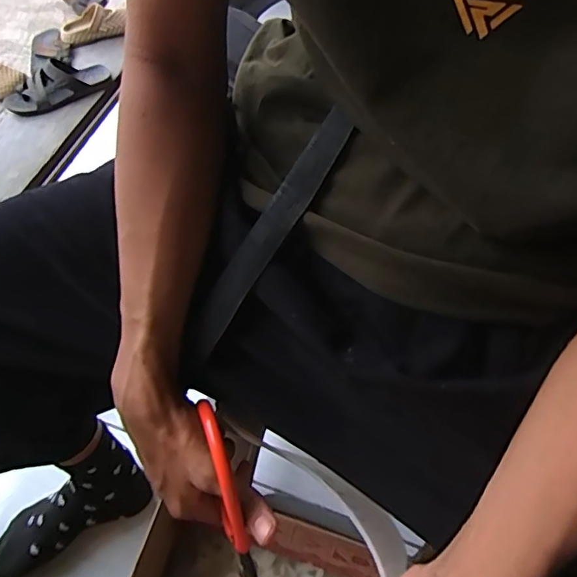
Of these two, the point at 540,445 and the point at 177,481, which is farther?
the point at 177,481

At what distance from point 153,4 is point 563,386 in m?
0.320

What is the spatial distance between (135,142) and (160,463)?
224 mm

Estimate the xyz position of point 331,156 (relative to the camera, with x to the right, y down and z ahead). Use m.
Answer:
(0.026, -0.081, 0.297)

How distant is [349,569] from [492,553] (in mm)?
322

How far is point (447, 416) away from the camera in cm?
32.6

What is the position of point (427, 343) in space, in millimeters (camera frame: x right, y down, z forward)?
(84, 31, 319)

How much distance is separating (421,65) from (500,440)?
222mm

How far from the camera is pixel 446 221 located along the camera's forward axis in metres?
0.279

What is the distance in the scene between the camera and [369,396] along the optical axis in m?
0.335

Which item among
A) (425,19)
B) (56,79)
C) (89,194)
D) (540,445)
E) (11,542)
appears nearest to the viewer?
(425,19)

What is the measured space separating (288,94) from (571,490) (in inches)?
10.53

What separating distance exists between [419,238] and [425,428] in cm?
12.2

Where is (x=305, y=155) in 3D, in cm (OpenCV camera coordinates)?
(1.1, -8.5, 30.8)

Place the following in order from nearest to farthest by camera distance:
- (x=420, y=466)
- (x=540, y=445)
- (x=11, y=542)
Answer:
(x=540, y=445), (x=420, y=466), (x=11, y=542)

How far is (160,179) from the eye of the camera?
314 millimetres

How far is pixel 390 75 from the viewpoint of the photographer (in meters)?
0.224

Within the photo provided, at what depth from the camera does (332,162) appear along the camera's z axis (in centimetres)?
29.7

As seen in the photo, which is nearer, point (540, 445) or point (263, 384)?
point (540, 445)

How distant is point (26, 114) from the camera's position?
1165 millimetres

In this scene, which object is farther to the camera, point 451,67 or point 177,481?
point 177,481

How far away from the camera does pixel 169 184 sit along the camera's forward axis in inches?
12.45

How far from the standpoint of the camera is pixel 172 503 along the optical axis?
1.264ft
